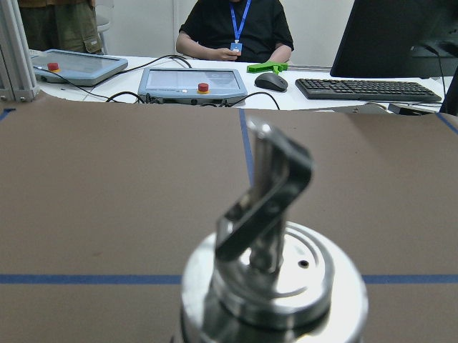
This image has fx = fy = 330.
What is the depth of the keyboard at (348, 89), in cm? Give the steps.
Physical size ≈ 44.6 cm
Endpoints: (298, 88), (433, 92)
Apparent size = √((433 - 298)² + (92 - 88)²) = 135 px
Depth = focal length × physical size / apparent size = 330 × 44.6 / 135 = 109.0 cm
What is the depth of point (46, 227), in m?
0.344
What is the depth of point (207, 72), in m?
1.043
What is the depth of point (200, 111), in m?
0.618
